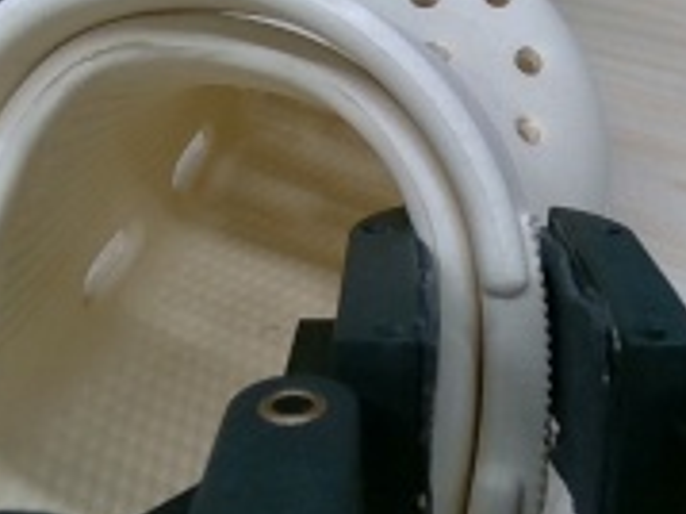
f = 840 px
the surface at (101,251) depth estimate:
0.171 m
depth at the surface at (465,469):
0.092 m
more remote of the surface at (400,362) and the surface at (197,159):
the surface at (197,159)
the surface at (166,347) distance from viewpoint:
0.185 m
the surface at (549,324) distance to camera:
0.095 m
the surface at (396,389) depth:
0.077 m
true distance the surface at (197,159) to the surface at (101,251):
0.028 m
